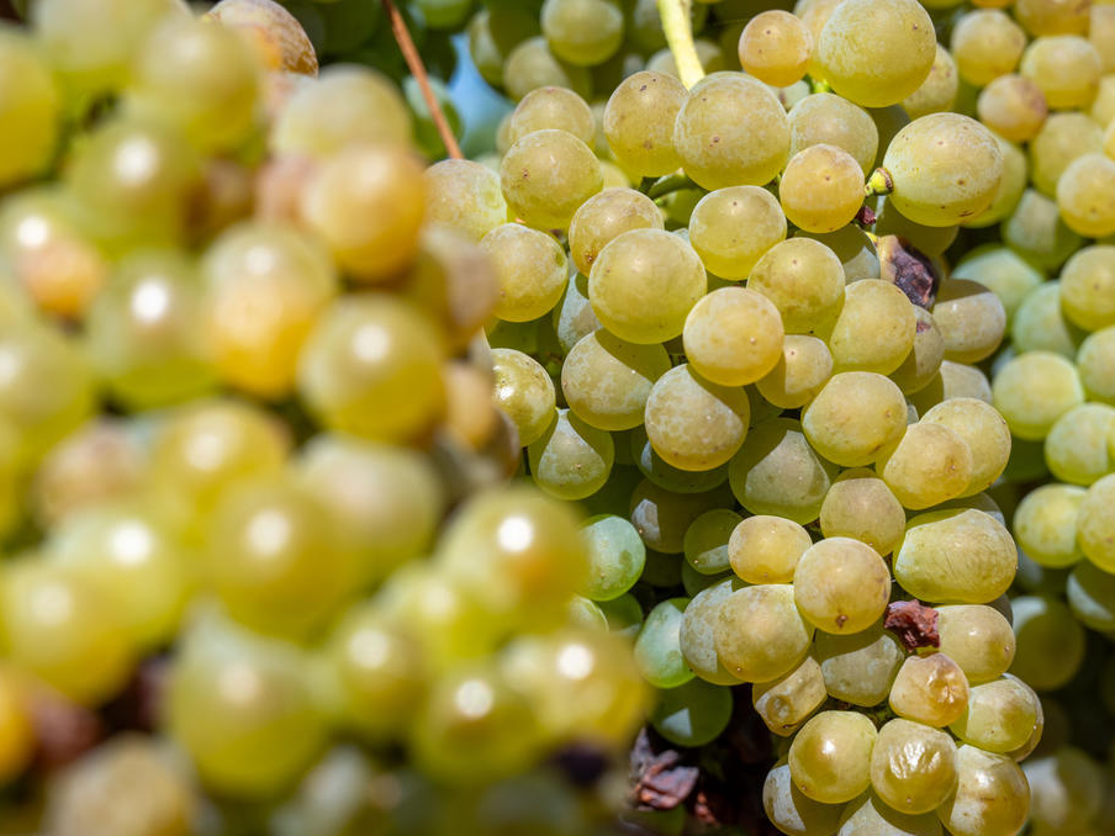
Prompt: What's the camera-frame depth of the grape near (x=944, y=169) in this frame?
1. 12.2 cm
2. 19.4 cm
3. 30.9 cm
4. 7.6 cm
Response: 2. 19.4 cm

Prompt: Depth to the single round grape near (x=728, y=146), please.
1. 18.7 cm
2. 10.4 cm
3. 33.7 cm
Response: 1. 18.7 cm

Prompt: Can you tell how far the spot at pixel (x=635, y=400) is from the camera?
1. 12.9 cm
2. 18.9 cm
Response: 2. 18.9 cm

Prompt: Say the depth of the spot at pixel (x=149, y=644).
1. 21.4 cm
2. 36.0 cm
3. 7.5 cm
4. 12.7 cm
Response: 4. 12.7 cm

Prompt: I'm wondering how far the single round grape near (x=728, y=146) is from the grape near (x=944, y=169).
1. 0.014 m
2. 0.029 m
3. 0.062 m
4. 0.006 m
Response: 2. 0.029 m

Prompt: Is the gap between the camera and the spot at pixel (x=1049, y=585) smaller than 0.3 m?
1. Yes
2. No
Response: 1. Yes

